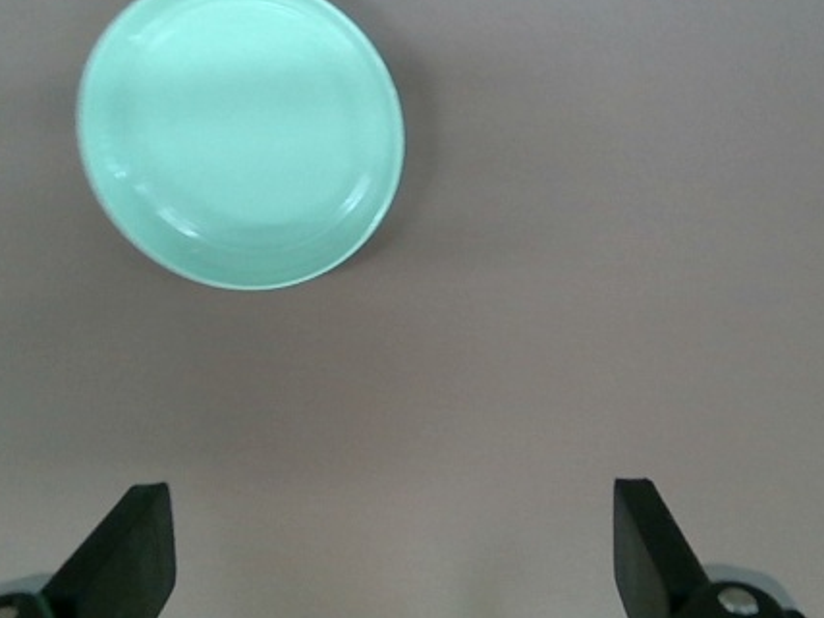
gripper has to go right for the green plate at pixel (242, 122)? no
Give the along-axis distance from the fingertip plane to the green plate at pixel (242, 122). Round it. Roughly 33 centimeters.
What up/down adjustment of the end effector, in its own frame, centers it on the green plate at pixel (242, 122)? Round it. 9 centimeters up.
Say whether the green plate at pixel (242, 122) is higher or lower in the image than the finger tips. Higher.
